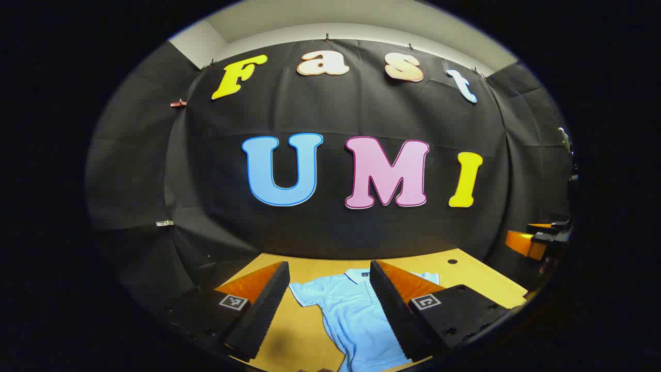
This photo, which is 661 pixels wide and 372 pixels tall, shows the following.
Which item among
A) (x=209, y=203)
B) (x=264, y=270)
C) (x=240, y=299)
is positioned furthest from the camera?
(x=209, y=203)

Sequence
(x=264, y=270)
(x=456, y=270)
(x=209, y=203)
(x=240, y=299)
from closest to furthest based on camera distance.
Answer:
1. (x=240, y=299)
2. (x=264, y=270)
3. (x=456, y=270)
4. (x=209, y=203)

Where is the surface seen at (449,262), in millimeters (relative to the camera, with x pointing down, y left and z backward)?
(402, -595, -575)

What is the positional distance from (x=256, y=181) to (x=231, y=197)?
0.161 m

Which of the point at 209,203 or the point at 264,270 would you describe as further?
the point at 209,203

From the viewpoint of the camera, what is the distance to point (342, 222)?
0.662 m

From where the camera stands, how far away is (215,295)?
61 millimetres

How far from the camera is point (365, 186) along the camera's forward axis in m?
0.618

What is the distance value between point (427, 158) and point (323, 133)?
43.9 centimetres

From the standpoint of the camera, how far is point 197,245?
57.0 cm

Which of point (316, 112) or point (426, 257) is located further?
point (426, 257)

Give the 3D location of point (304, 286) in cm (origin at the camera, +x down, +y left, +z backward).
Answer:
(40.8, 8.8, -51.6)

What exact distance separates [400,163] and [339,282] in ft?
1.894

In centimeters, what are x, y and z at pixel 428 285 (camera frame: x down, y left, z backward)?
(7.7, -7.2, -8.3)

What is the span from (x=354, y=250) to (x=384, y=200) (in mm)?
292

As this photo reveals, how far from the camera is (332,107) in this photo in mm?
580

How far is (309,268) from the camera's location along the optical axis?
2.140 feet

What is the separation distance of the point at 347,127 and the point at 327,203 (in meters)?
0.343

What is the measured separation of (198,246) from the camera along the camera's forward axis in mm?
571

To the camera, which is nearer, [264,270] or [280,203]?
[264,270]

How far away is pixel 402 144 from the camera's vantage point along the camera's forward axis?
0.587 metres

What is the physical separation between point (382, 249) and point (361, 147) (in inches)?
20.30

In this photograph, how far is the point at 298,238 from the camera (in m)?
0.699
